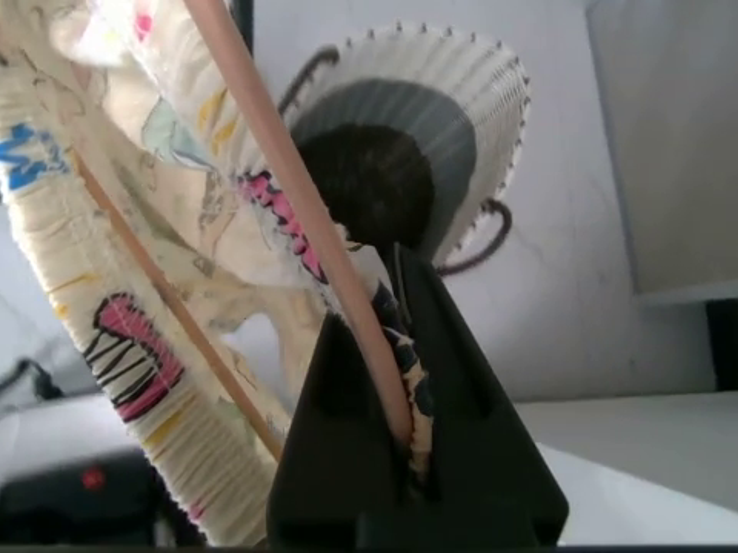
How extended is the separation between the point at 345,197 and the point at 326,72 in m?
0.414

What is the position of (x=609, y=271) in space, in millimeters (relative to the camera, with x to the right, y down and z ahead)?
(585, -14, 1250)

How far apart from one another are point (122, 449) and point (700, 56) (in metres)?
1.345

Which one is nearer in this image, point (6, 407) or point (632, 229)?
point (6, 407)

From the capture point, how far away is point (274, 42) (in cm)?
111.3

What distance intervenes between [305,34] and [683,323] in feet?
3.789

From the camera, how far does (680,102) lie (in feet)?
3.698

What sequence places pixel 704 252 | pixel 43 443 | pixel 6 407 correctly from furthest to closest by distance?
pixel 704 252
pixel 6 407
pixel 43 443

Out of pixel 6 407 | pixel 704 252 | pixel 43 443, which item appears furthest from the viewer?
pixel 704 252

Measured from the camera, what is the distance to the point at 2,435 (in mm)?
706

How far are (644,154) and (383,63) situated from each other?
0.759 m

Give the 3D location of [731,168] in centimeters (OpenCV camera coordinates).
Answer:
(72.9, -21.9, 103.9)

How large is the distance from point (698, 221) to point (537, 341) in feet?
1.389

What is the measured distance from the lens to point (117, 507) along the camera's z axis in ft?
2.415

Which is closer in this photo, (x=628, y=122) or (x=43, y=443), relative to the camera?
(x=43, y=443)

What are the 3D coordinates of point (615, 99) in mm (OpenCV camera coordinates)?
(611, -442, 1268)

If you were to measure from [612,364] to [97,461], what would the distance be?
3.661 ft

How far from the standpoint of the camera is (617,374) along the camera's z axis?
1229 millimetres

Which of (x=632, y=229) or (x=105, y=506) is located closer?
(x=105, y=506)

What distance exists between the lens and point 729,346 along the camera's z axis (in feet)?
4.056

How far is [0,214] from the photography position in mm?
951

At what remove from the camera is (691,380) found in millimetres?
1278

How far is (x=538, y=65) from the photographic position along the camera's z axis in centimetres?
125.8
